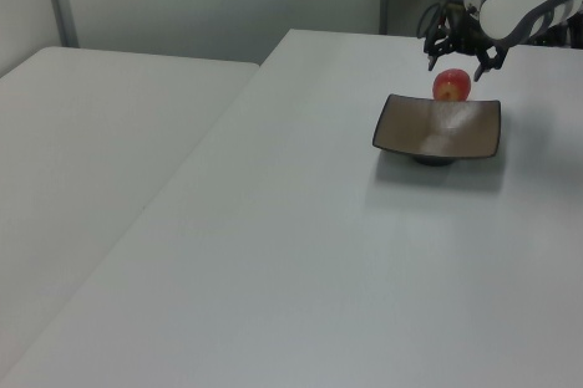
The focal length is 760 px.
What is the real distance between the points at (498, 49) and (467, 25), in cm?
10.1
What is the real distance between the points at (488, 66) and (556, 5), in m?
0.34
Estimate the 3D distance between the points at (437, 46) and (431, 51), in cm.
2.3
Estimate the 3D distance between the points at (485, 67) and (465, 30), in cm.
11.7
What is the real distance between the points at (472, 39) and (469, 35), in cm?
1.0
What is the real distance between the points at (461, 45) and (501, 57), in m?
0.08
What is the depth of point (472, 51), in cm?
143.3
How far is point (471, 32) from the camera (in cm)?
136.8
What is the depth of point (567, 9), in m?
1.20
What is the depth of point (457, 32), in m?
1.41
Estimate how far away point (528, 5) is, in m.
1.14
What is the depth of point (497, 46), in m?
1.42
